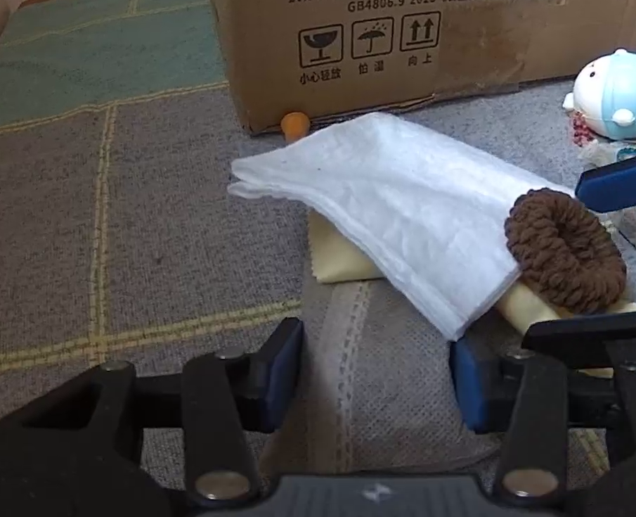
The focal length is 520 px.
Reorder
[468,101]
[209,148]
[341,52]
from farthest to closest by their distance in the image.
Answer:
[468,101]
[209,148]
[341,52]

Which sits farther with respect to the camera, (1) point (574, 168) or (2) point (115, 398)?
(1) point (574, 168)

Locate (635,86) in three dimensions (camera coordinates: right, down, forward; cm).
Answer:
(15.2, -8.1, 20.8)

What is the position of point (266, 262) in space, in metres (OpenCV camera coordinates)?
(-0.019, 0.001, 0.196)

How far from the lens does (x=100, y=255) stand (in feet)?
0.655

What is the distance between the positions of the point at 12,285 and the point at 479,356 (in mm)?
179

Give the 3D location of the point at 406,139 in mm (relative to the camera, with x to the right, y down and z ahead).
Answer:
(33, -45, 193)

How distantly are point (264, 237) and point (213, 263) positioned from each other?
23 mm

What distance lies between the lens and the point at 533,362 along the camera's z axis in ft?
0.338

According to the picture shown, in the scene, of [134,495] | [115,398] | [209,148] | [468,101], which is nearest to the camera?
[134,495]

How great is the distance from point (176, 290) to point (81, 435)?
0.119m

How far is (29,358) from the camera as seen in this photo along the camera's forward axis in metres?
0.169

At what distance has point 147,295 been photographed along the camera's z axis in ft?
0.613

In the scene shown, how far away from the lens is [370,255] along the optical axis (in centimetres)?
14.8

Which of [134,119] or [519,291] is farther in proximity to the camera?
[134,119]

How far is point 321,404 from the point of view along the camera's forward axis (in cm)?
13.7

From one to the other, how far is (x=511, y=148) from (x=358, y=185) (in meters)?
0.109

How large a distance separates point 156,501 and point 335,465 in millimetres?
78

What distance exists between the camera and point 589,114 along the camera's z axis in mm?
229

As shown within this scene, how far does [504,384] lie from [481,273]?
0.044 metres

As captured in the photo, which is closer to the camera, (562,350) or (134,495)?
(134,495)

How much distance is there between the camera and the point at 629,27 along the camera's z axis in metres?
0.250

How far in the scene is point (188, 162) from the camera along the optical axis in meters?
0.232
